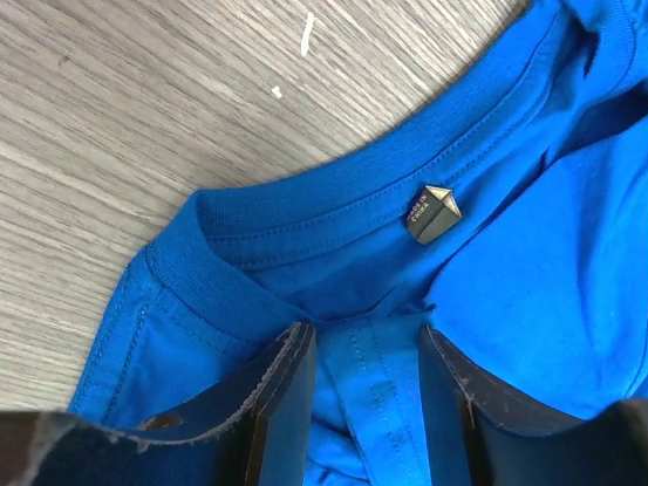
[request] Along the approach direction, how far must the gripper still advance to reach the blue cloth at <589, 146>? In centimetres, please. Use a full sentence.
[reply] Looking down the gripper's axis, the fingertips are behind the blue cloth at <589, 146> by 6.4 cm.
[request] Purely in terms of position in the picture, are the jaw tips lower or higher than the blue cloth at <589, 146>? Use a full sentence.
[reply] In the picture, the jaw tips appear lower than the blue cloth at <589, 146>.
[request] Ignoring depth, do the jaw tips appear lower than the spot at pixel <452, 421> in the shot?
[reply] No.
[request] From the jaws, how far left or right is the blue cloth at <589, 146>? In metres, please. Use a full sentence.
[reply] Measured sideways from the fingers, the position of the blue cloth at <589, 146> is 0.083 m to the right.
